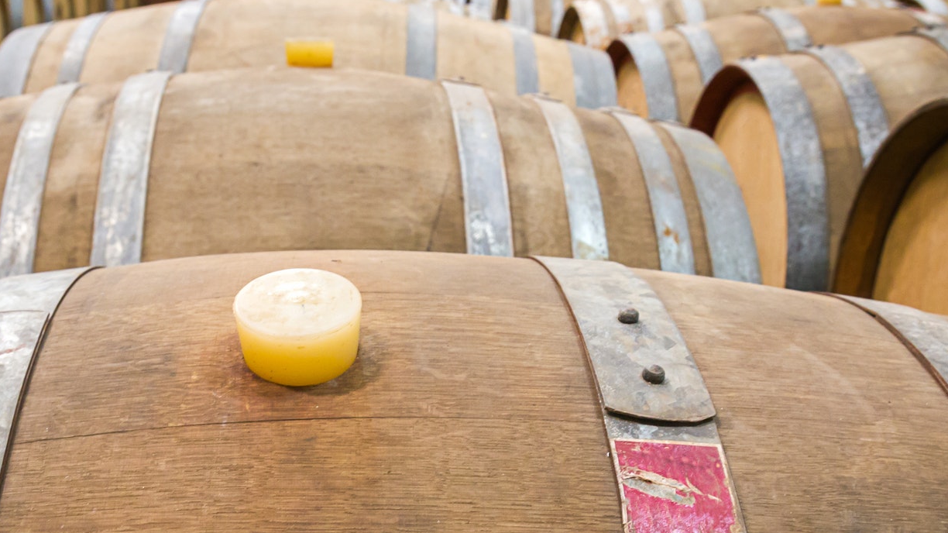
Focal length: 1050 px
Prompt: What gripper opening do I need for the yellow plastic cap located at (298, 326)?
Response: Approximately 66 millimetres.

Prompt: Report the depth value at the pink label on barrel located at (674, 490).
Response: Approximately 537 millimetres.

